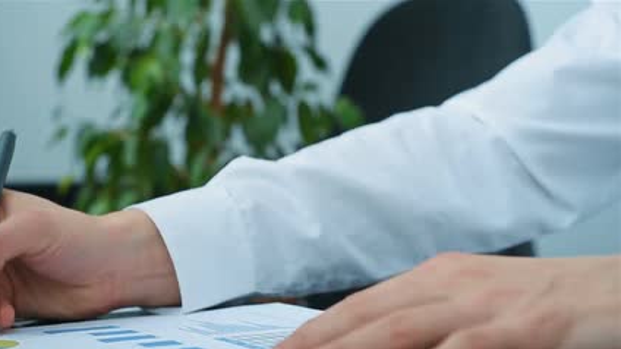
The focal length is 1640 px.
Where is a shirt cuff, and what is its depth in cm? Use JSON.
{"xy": [204, 245], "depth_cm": 109.9}
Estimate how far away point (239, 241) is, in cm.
111.4
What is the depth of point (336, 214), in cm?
115.7
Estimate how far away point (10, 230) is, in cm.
97.7
